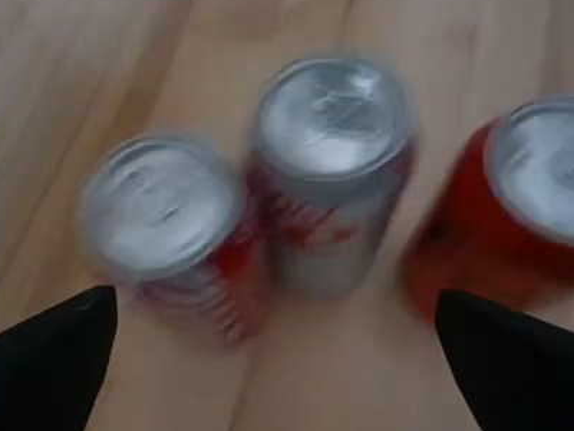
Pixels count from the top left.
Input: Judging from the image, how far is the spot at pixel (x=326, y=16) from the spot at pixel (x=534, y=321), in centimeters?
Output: 30.8cm
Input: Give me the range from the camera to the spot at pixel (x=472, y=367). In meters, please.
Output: 0.097m
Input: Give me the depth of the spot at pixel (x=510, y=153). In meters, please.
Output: 0.158m
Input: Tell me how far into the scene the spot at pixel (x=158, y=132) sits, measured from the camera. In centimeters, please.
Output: 31.1cm
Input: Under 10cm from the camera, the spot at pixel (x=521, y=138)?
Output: no
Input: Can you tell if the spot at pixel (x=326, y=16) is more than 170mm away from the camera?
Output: yes
